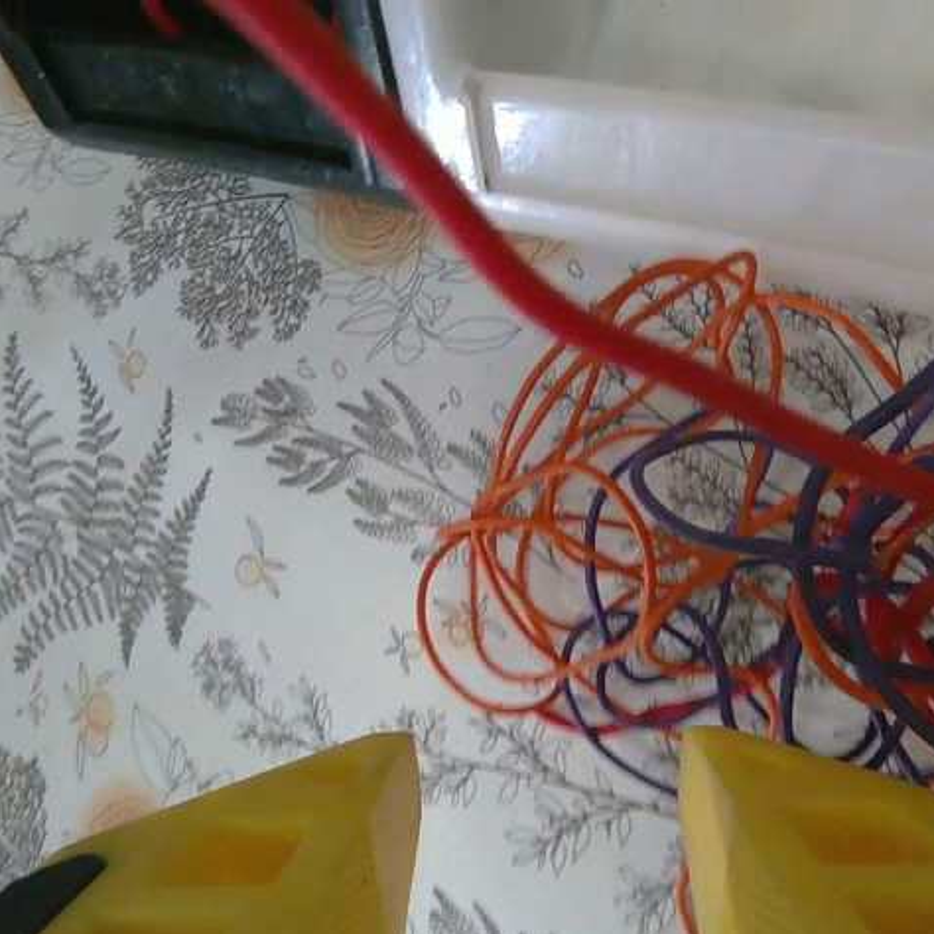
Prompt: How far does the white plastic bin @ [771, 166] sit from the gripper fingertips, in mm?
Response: 94 millimeters.

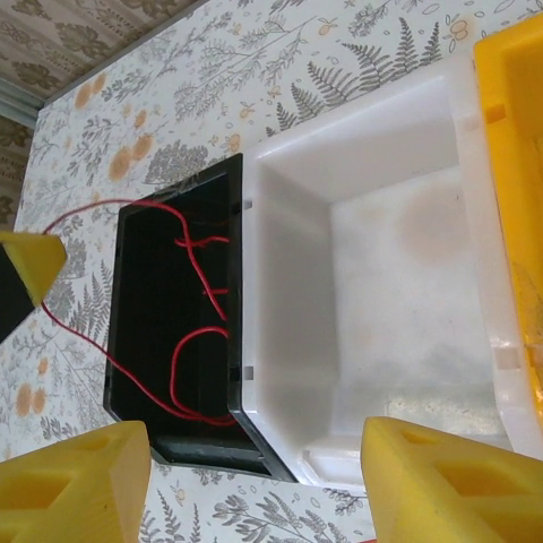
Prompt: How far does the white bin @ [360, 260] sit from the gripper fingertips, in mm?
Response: 196 millimeters.

